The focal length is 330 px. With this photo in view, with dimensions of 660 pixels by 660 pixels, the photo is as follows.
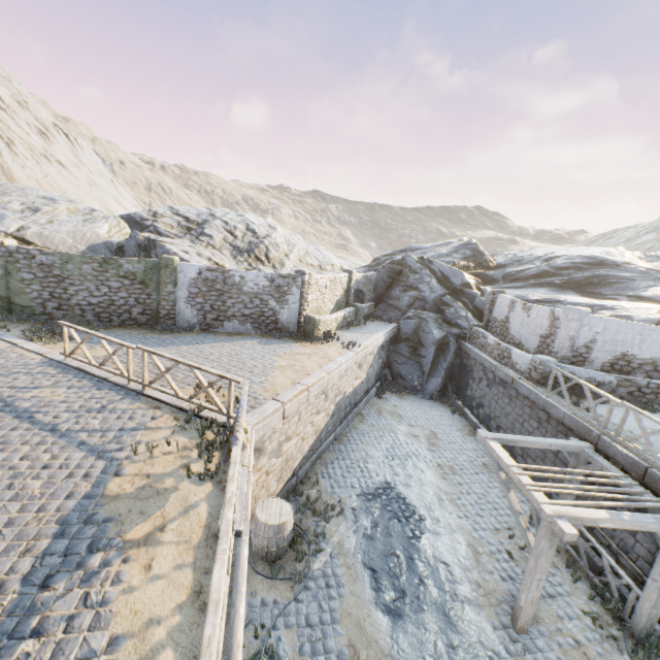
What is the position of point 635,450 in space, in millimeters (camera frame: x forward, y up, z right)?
(8578, -3123, 7948)

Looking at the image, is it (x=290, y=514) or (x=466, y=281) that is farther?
(x=466, y=281)

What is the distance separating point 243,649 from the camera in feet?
20.8

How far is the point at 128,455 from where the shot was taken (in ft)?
21.0

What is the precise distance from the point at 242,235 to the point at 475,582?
73.7ft

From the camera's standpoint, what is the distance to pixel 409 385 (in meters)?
19.5

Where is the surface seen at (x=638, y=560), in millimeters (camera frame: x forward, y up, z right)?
(8039, -5615, 7524)

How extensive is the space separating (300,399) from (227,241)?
52.4ft

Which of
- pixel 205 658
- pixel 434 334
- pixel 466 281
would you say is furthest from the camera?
pixel 466 281

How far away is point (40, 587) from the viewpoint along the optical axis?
13.0ft

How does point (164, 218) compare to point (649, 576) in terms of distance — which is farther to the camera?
point (164, 218)

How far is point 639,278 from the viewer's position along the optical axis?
77.0 ft

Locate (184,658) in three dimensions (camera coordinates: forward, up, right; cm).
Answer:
(345, -343, -153)

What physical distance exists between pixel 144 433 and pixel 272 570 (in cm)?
436

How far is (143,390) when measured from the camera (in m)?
8.94

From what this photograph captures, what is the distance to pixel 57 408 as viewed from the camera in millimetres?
7691

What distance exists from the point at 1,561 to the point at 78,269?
12771 millimetres

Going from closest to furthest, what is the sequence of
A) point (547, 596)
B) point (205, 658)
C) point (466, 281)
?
point (205, 658) < point (547, 596) < point (466, 281)

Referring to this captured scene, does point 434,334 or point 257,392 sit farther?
point 434,334

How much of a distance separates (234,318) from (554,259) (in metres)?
26.2

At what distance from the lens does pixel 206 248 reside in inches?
815

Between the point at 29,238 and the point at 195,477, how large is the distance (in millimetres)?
15565

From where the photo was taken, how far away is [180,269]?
14.5 metres
